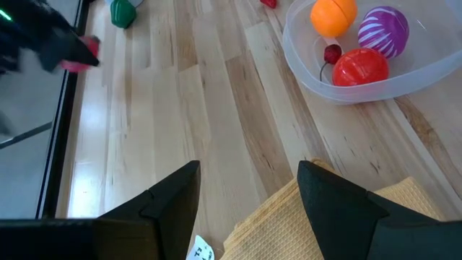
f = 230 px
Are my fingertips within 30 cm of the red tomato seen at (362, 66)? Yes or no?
Yes.
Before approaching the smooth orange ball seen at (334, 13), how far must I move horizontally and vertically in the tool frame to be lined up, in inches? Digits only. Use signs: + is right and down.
4, -4
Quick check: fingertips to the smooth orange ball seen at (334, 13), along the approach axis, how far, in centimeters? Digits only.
21
